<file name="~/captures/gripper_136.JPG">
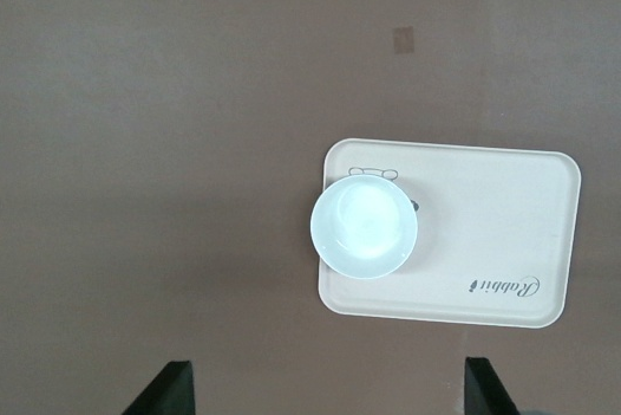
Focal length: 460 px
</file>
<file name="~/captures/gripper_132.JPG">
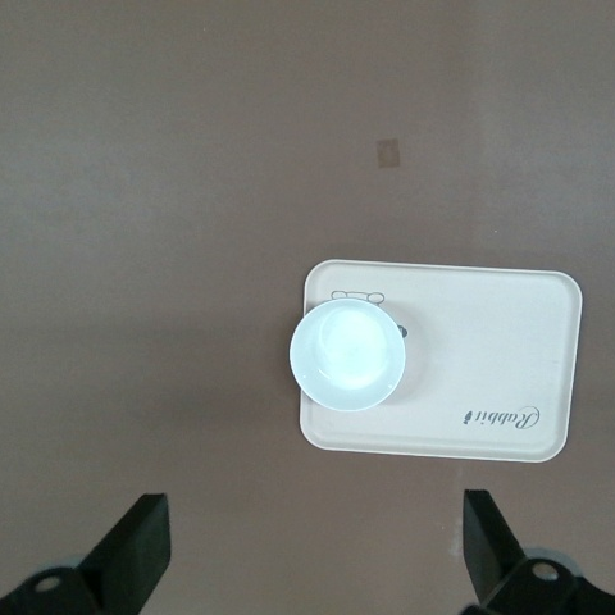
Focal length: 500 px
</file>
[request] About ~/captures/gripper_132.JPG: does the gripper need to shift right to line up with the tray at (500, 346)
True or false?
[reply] true
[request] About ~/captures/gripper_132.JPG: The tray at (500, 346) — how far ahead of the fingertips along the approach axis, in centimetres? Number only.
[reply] 39.5
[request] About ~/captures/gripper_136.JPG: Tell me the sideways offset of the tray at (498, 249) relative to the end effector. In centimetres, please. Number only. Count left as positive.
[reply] -18.0
